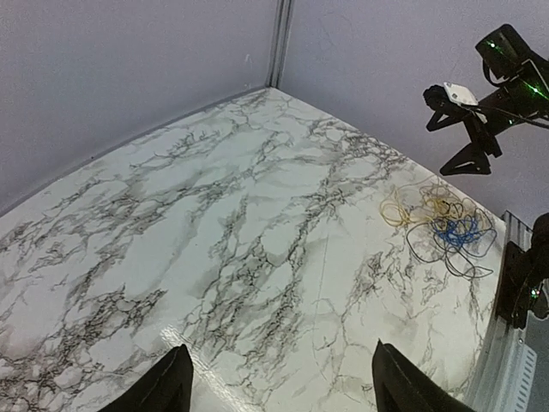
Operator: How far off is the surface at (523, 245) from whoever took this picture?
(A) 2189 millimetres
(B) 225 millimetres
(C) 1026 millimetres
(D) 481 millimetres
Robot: (D) 481 millimetres
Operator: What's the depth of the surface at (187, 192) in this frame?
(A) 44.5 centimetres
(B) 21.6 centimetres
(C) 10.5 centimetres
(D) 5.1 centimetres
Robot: (A) 44.5 centimetres
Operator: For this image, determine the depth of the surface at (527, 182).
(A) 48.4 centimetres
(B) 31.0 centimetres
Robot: (A) 48.4 centimetres
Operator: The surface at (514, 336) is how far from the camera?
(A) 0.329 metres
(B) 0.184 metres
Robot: (A) 0.329 metres
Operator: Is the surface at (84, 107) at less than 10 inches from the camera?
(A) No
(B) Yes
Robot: (A) No
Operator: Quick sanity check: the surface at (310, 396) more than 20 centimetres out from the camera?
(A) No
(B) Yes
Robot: (B) Yes
